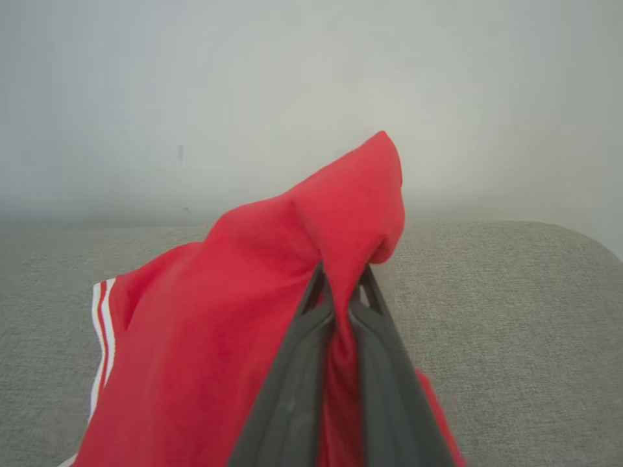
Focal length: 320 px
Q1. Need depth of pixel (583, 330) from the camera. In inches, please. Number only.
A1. 7.3

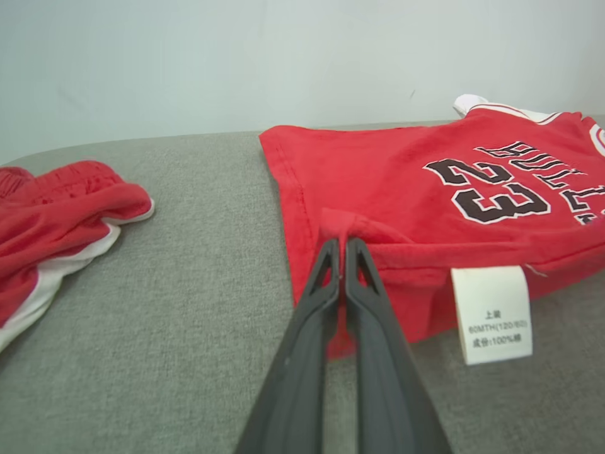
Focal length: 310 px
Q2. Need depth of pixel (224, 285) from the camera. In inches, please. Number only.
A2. 7.1

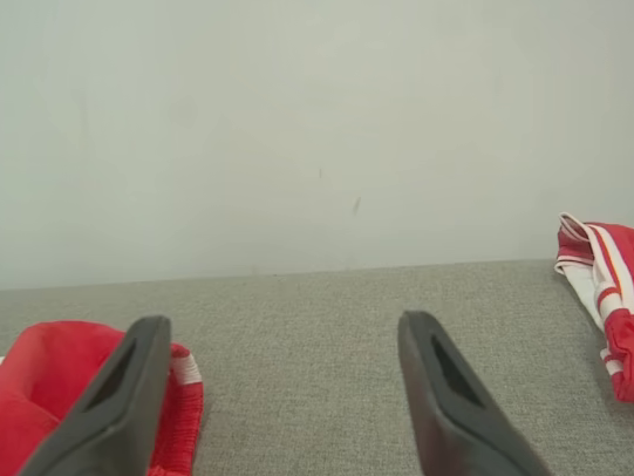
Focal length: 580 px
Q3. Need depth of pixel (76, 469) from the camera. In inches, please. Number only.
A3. 2.8

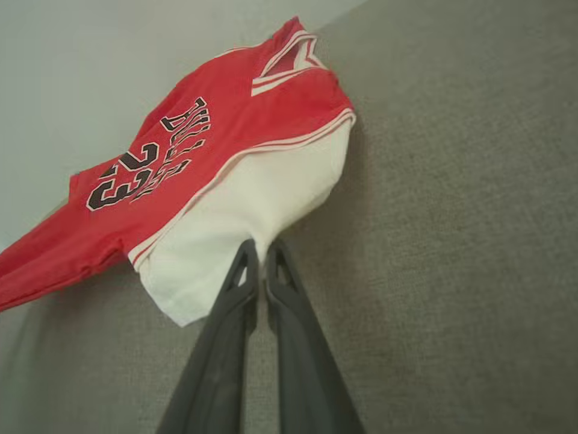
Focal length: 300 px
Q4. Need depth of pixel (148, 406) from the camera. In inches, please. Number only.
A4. 6.7

